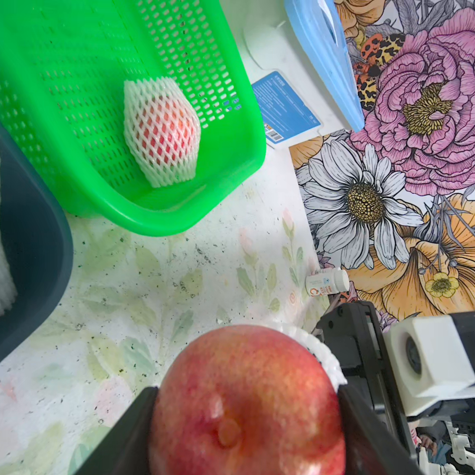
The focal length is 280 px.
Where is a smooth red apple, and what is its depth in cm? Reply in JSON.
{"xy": [246, 431], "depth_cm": 7.7}
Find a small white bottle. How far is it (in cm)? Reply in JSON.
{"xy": [328, 281], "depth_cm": 58.0}
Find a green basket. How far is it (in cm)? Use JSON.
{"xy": [64, 51], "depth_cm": 25.7}
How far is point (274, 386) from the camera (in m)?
0.080
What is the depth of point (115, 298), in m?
0.248
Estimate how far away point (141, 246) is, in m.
0.283
